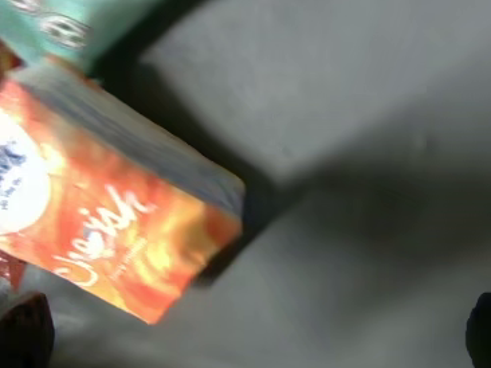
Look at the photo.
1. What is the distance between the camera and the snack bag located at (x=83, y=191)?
4.6 inches
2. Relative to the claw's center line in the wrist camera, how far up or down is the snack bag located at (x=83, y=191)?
0.6 inches up
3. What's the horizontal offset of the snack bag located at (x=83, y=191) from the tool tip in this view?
1.8 inches left
